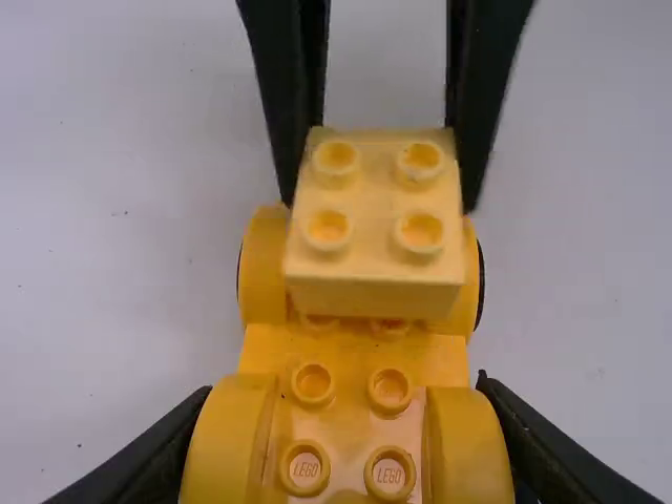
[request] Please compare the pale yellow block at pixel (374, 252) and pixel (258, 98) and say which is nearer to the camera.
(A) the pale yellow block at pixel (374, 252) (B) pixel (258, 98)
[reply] A
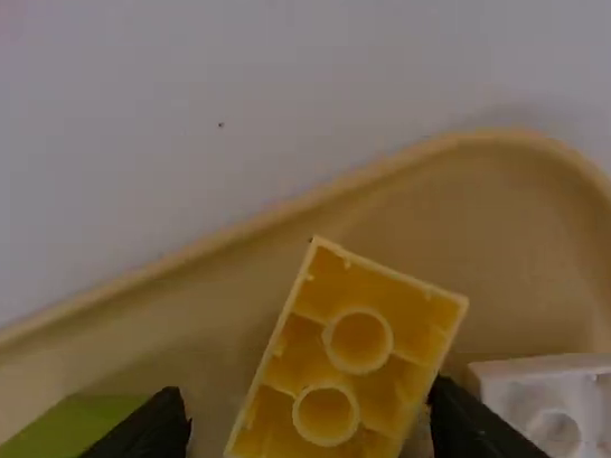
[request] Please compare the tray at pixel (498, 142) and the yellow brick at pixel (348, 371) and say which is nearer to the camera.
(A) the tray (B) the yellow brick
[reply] B
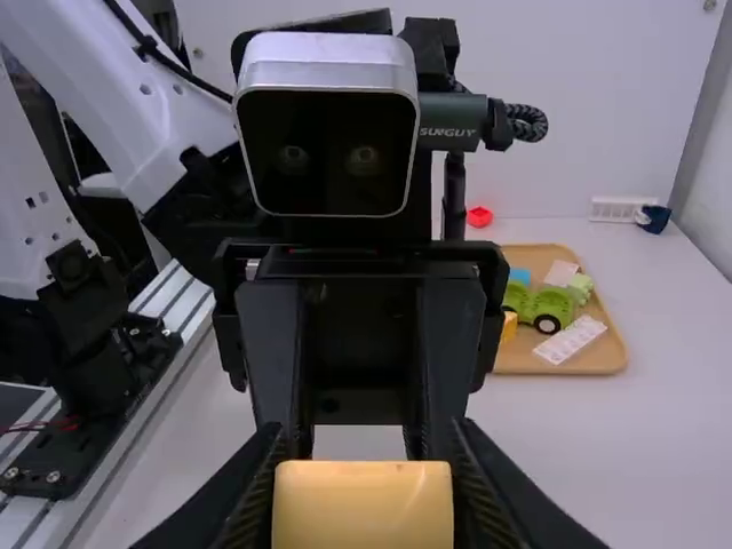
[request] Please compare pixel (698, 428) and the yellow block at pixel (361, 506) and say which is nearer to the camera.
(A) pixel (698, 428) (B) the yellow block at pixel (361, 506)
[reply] B
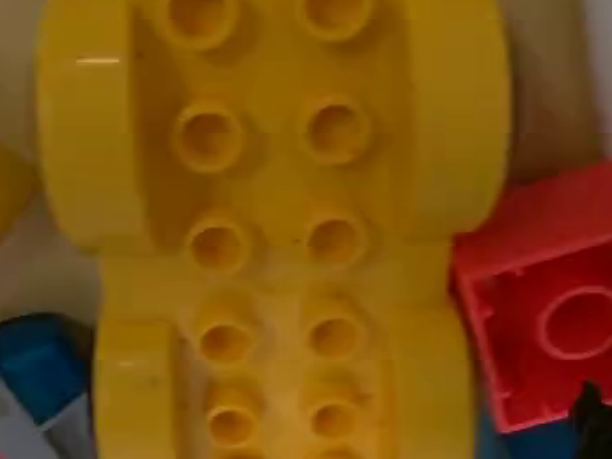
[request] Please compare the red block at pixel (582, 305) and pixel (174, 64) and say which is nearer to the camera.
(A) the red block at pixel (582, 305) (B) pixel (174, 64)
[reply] B
